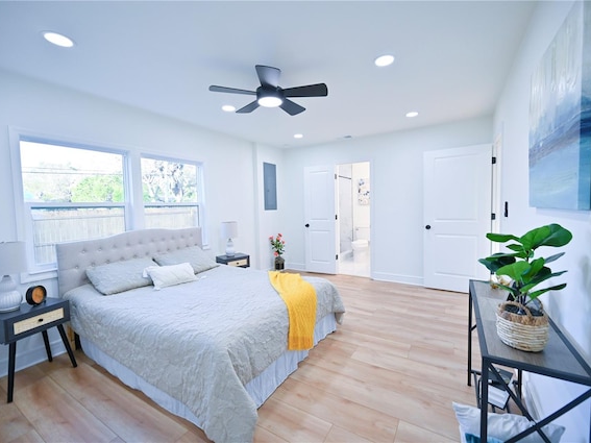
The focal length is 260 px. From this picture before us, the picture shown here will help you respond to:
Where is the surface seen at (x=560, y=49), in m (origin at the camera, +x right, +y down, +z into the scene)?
(1.21, -0.79, 1.21)

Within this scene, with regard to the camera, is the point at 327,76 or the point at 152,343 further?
the point at 327,76

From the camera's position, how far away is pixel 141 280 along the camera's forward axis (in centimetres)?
271

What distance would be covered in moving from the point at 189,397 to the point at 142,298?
1.10 meters

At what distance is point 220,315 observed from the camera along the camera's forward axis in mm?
1895

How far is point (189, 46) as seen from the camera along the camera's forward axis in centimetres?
198

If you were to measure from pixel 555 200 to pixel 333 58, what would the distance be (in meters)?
1.82

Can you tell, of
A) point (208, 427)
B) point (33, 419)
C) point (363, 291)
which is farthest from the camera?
point (363, 291)

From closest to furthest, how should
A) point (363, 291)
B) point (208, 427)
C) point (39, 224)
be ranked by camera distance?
point (208, 427), point (39, 224), point (363, 291)

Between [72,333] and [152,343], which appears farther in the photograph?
[72,333]

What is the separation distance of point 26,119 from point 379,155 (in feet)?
15.0

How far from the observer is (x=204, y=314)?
1920 millimetres

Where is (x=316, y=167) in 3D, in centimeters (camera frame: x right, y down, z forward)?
(42, -110, 527)

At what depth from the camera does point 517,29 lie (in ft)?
6.16

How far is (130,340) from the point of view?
6.15 ft

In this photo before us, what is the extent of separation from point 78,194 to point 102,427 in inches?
88.5

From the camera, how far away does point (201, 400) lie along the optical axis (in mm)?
1527

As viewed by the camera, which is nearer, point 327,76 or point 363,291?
point 327,76

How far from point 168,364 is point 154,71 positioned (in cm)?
239

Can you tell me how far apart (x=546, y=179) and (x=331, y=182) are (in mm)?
3902

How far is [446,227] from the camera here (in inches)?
159

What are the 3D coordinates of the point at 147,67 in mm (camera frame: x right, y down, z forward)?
(-1284, -1337, 2244)

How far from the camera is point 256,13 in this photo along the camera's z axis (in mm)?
1649
